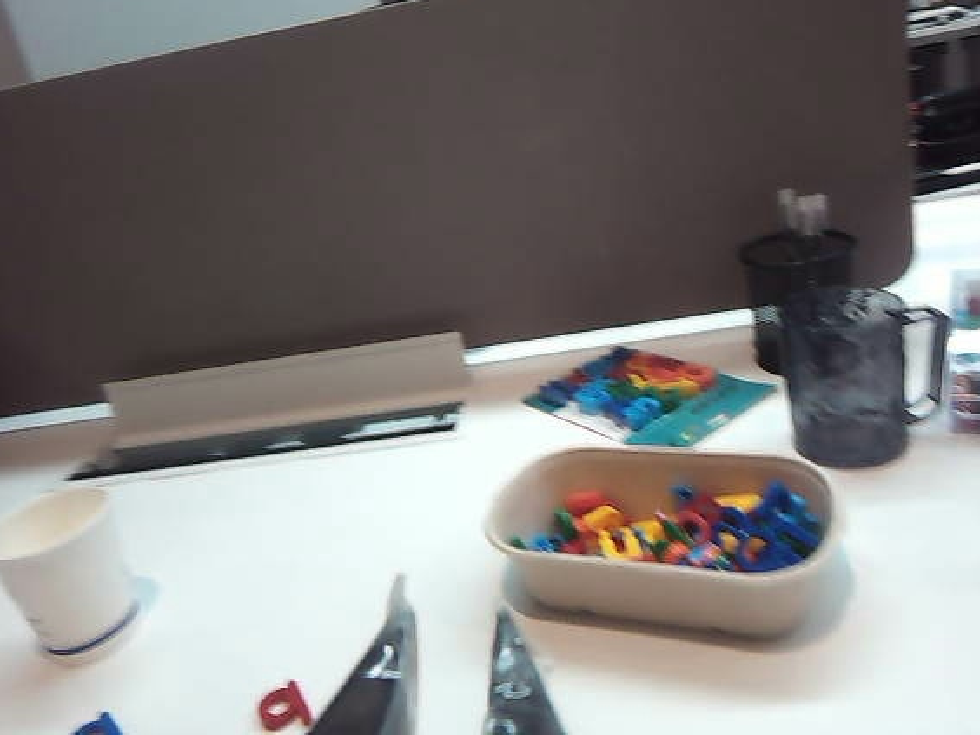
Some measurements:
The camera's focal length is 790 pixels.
Would the box at (664, 595) be left of centre in a horizontally flipped copy of this image?
yes

If the image were rotated by two quarter turns, would the box at (664, 595) sit on the right or left?
left

Scanning the gripper right-to-left across the camera view, does it line up with the paper cup before or after crossing where it is now?
after

Which way should the paper cup slide to get closer to the centre of the photo, left or right?
right

